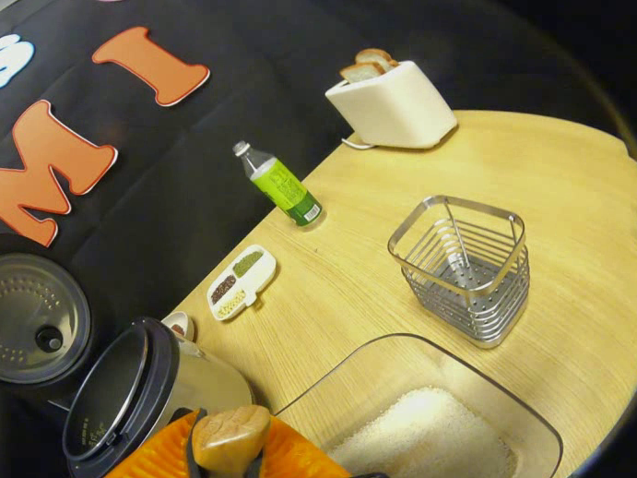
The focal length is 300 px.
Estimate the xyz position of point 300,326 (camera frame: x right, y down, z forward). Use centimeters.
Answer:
(-2.1, 12.9, 37.6)

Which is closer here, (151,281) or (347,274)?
(347,274)

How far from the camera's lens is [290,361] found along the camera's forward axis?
0.334 meters

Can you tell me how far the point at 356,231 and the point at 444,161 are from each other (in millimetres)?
202

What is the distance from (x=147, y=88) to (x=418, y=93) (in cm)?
56.3

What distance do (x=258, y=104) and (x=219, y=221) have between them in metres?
0.354

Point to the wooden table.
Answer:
(549, 162)

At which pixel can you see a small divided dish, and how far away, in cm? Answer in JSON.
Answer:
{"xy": [241, 282], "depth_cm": 53.6}

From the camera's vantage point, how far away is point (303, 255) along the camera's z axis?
1.648 feet

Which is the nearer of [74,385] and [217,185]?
[74,385]

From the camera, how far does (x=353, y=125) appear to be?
0.573 m

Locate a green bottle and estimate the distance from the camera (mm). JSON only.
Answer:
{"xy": [282, 185], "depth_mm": 477}

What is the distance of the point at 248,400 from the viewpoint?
24.1 cm

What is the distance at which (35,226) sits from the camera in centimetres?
46.3

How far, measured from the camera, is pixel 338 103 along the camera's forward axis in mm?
531

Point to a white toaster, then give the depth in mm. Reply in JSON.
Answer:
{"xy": [391, 105], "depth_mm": 422}

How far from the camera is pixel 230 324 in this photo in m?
0.479

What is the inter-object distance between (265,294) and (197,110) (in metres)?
0.501

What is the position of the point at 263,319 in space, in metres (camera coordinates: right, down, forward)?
(-0.082, 0.141, 0.434)

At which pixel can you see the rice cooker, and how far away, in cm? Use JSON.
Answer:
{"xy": [144, 393], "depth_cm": 17.7}

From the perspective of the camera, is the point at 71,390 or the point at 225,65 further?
the point at 225,65

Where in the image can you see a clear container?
(458, 421)

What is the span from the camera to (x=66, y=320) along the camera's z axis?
10.47 inches
